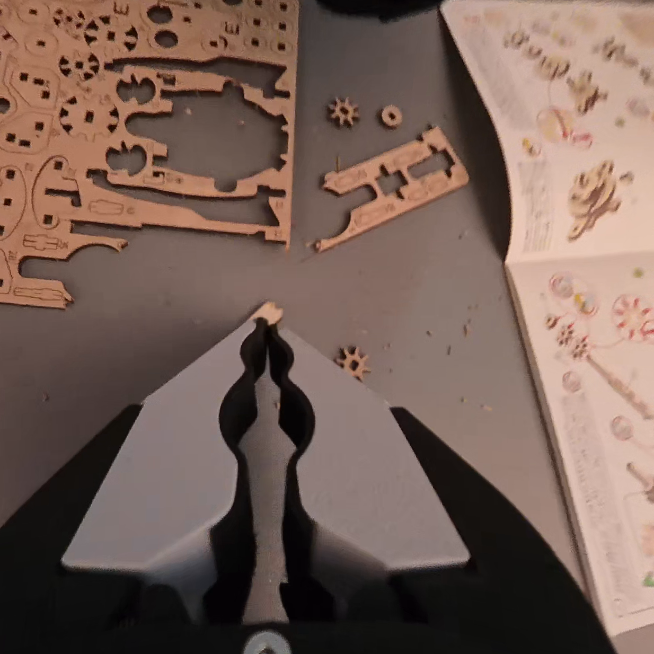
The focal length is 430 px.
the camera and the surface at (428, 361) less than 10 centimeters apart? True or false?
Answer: false
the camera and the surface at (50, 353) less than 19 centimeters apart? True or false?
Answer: true
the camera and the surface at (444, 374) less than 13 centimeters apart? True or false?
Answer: false
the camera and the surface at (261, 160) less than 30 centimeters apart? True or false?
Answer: true
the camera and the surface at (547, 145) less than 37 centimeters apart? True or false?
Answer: true
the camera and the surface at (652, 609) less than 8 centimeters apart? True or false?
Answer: false
